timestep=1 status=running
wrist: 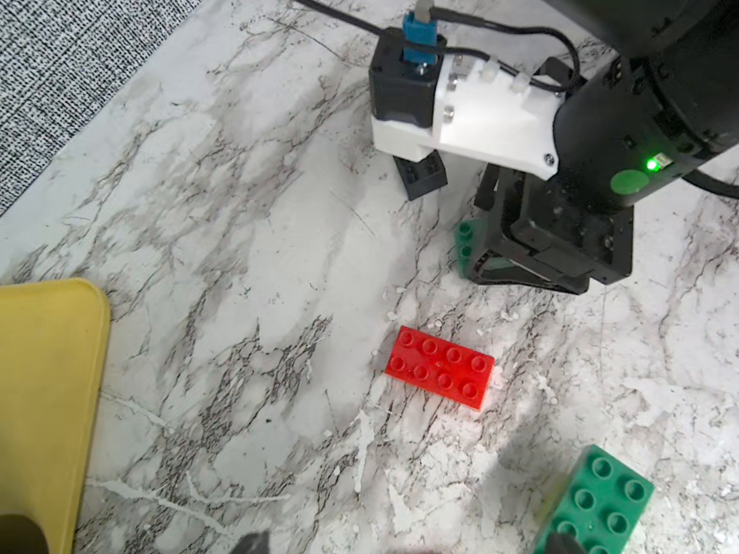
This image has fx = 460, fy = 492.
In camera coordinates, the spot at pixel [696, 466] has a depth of 24.0 cm.
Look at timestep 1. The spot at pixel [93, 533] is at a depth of 30.6 cm.
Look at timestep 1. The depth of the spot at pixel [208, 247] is 35.8 cm.
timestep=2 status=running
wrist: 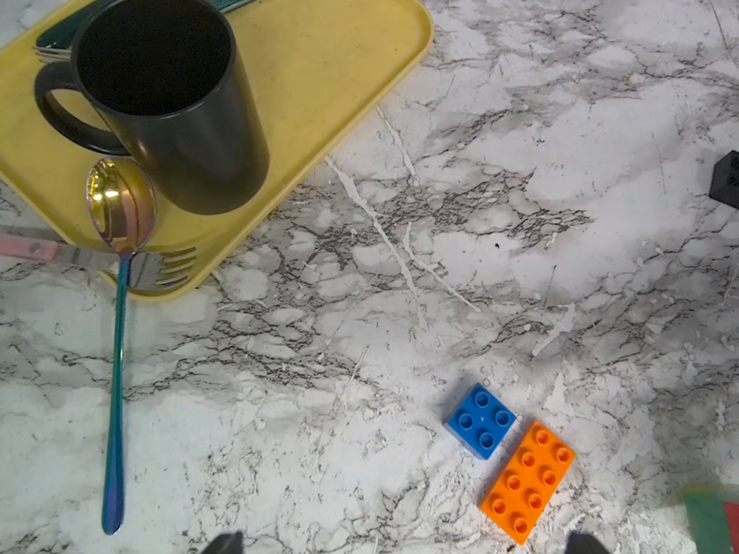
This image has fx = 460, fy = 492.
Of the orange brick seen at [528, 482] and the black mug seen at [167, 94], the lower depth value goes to the orange brick.
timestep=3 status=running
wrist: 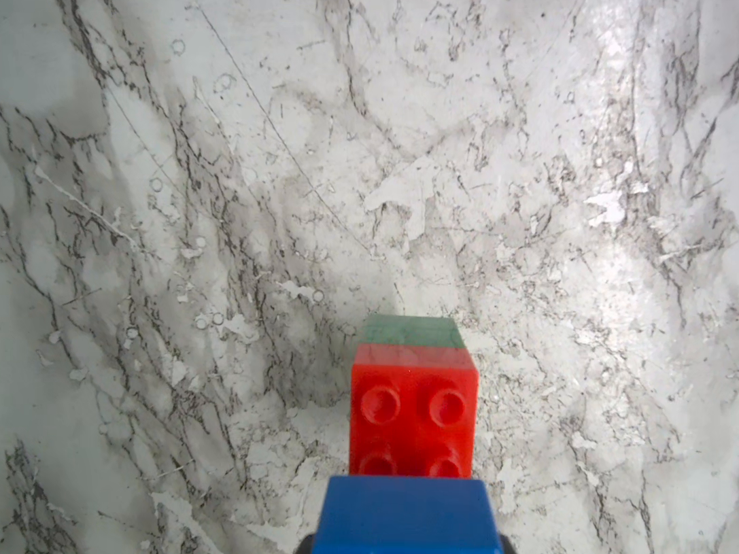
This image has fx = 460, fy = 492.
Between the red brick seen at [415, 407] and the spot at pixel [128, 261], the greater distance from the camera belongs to the spot at pixel [128, 261].
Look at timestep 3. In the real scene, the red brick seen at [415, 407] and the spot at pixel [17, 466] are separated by 21.1 cm, point to point.
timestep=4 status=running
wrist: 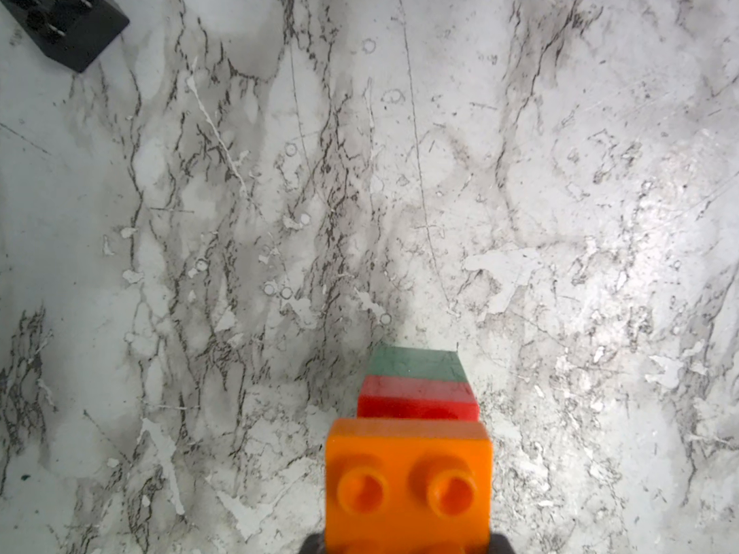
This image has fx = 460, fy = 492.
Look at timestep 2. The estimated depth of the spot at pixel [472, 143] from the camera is 34.4 cm.
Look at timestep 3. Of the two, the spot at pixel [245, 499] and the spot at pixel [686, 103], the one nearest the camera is the spot at pixel [686, 103].
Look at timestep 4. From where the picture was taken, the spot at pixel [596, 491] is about 20.4 cm away.
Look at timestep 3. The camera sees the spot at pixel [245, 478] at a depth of 21.3 cm.
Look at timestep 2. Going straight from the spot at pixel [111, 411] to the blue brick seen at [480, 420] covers 21.8 cm.
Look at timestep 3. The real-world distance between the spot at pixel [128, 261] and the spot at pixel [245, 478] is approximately 10.5 cm.
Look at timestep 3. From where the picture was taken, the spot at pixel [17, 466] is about 21.6 cm away.
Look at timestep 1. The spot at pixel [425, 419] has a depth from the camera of 28.2 cm.
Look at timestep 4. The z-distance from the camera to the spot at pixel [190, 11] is 19.6 cm.
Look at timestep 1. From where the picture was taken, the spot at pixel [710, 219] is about 28.0 cm away.
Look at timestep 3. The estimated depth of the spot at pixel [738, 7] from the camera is 18.0 cm.
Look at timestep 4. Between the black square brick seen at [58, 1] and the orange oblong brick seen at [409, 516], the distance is 20.8 cm.
